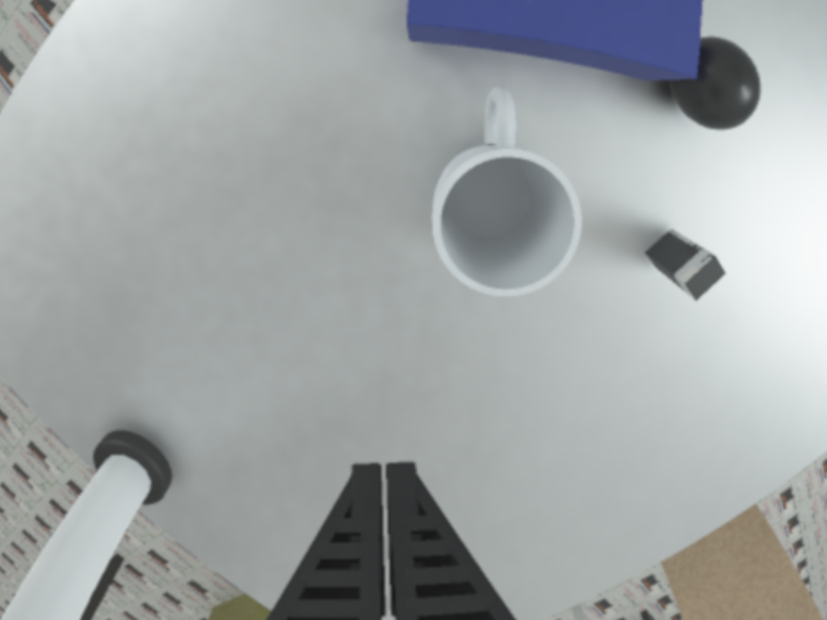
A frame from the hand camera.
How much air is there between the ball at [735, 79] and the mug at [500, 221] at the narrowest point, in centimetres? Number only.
11
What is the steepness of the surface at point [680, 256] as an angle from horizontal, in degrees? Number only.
90
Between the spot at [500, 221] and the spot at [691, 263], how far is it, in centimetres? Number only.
14
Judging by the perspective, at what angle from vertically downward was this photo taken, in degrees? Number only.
23
